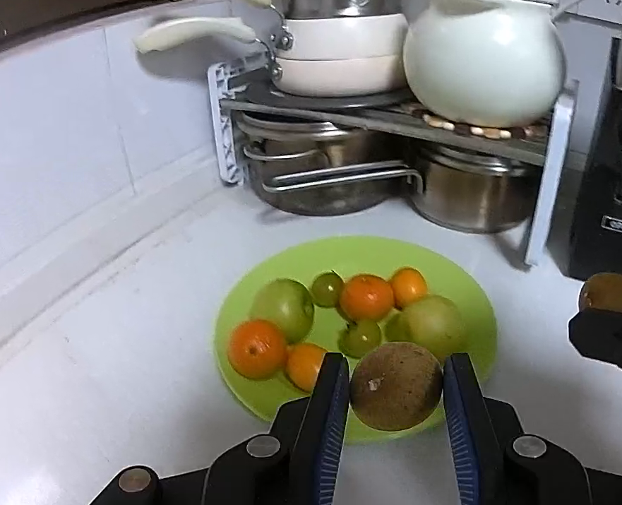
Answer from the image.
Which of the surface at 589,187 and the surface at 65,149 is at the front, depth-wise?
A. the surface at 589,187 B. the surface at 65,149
A.
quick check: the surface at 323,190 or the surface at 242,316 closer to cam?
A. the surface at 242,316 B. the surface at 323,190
A.
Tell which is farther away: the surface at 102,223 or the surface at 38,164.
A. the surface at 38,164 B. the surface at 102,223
B.
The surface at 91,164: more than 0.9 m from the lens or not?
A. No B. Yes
A.
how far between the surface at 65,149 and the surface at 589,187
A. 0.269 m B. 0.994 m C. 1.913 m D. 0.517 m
D.
